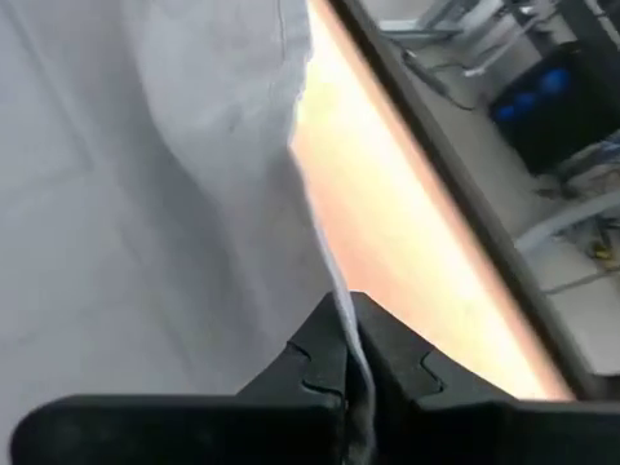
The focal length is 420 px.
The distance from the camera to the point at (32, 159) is 217 millimetres.
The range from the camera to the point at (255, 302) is 238 millimetres.
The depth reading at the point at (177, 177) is 255 millimetres.
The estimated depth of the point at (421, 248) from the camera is 342 millimetres.
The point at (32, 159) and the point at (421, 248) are 271 millimetres apart.
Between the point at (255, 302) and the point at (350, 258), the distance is 89 millimetres.
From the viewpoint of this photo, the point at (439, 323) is 321 millimetres away.
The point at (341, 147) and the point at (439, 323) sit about 157 millimetres from each other.
